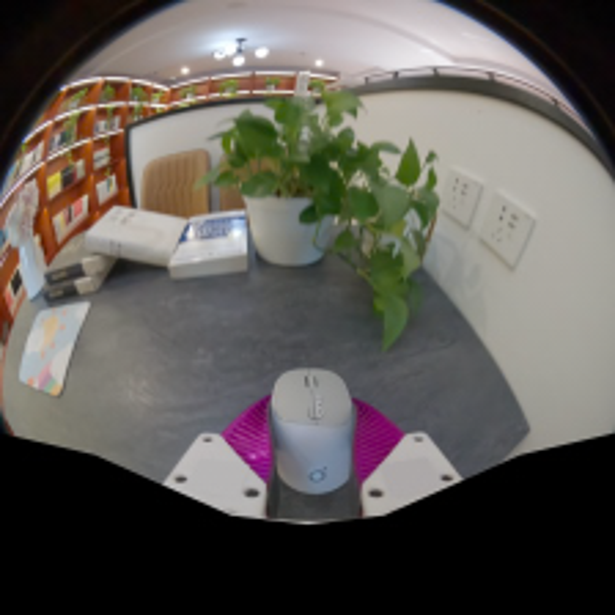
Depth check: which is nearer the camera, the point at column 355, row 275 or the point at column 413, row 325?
The point at column 413, row 325
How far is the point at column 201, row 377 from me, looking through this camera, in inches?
Approx. 9.6 in
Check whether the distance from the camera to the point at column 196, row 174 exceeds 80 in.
No
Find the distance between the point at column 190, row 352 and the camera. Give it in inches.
Approx. 10.5 in
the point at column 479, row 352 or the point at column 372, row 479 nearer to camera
The point at column 372, row 479
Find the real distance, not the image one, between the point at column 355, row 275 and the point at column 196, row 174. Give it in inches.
Approx. 42.2 in
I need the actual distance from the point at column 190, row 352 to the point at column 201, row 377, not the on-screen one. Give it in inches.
Approx. 1.6 in
